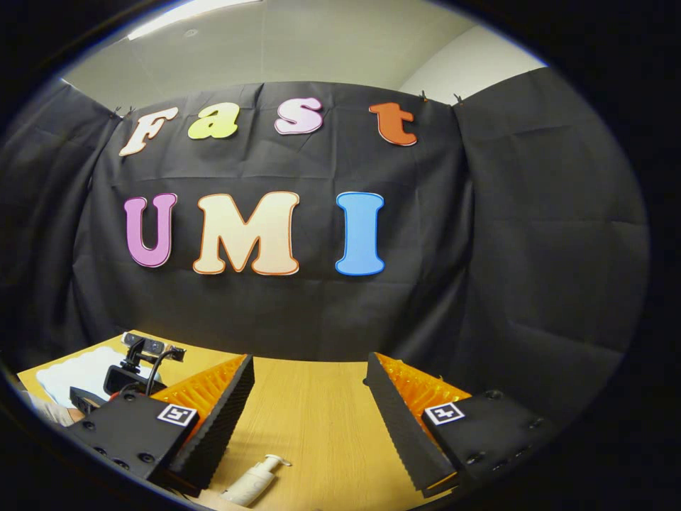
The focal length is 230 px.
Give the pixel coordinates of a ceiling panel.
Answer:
(192, 11)

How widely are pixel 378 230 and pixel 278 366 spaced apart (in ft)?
2.072

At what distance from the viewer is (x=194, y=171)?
71.6cm

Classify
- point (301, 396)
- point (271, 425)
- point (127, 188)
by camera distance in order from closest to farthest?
point (271, 425), point (301, 396), point (127, 188)

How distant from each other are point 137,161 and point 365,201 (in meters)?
1.070

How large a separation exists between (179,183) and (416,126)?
1.042m

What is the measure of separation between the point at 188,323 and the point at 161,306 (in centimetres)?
14.3

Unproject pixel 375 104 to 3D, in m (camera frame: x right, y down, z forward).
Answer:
(0.189, -0.786, 0.828)

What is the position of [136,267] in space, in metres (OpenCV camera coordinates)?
(-0.828, 0.051, 0.654)

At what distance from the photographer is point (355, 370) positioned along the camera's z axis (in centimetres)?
66.3

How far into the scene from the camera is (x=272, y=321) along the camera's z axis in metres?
0.743

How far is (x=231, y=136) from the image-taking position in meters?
0.763

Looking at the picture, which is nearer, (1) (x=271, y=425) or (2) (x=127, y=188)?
(1) (x=271, y=425)

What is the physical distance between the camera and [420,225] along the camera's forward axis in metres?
0.781

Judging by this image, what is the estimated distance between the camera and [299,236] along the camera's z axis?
2.504ft

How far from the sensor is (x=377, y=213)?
2.578 feet

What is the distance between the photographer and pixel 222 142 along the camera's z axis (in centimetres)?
75.3

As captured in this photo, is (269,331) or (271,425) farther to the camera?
(269,331)
